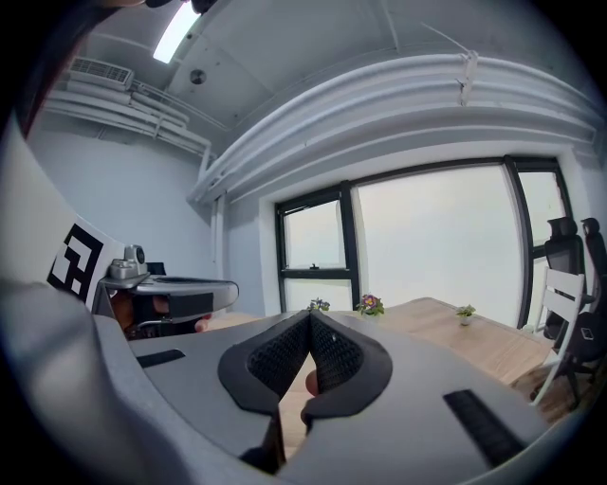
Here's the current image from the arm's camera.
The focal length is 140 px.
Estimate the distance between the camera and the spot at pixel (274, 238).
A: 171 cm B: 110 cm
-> A
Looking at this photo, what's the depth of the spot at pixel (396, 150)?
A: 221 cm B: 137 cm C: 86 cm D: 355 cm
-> C
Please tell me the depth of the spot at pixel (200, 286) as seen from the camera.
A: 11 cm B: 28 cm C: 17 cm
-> A
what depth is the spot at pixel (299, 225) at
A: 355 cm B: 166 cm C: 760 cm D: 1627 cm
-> B
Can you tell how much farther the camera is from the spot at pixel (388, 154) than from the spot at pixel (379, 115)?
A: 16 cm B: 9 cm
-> A
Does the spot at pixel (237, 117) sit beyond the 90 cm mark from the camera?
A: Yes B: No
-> A
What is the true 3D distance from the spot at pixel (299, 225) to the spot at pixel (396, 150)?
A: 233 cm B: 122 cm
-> B
